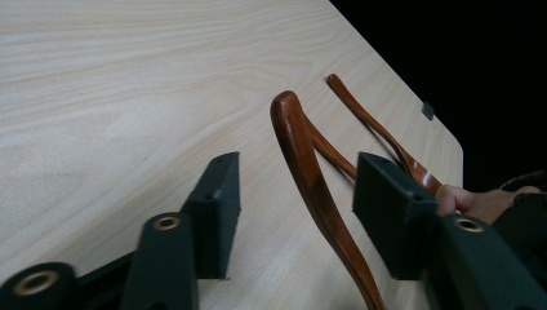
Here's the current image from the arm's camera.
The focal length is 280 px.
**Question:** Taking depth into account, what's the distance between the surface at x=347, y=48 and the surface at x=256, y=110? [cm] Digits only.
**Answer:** 24.2

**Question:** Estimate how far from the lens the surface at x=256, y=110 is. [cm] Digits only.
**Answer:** 20.8

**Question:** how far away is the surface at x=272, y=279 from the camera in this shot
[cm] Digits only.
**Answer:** 14.4

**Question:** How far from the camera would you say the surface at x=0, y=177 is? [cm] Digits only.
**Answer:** 10.5

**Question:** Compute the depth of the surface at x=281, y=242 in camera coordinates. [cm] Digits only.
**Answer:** 15.9

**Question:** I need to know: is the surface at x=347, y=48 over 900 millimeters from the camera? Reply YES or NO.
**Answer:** NO

